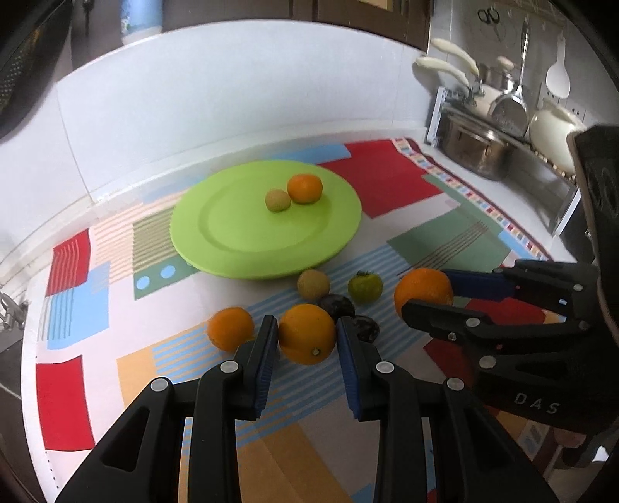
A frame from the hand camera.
**From this photo, how wide is the green persimmon at (365, 287)? A rough figure will do.**
3 centimeters

**What's the straight distance from the tan fruit at (313, 284) over to the small yellow-green fruit at (277, 200)? A rough figure will do.**
12 centimeters

**Which is the closer of the two, the tan fruit at (313, 284) or the green plate at (231, 240)?**
The tan fruit

**How far is the green plate at (231, 240) to the green persimmon at (365, 287)? A rough figure will do.**
14 centimeters

**For the small yellow-green fruit at (277, 200) and the bigger orange at (423, 290), which is farther from the camera?**
The small yellow-green fruit

